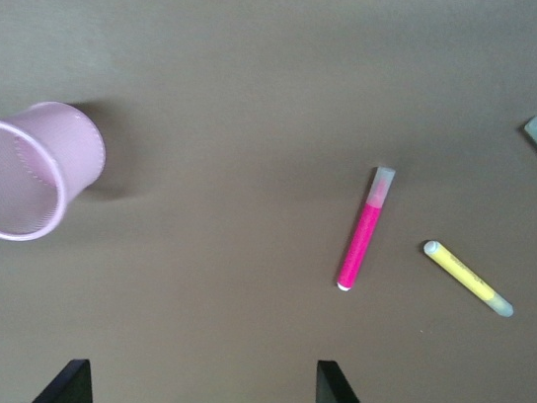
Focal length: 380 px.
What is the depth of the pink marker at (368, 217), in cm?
38.3
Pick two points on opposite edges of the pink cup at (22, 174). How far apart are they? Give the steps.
Actual size ~ 8.6 cm
Edges: (9, 117), (38, 237)
Apparent size = sqrt((38 - 9)**2 + (237 - 117)**2) = 123 px
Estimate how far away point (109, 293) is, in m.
0.432
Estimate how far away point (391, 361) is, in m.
0.464
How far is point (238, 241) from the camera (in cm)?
39.3
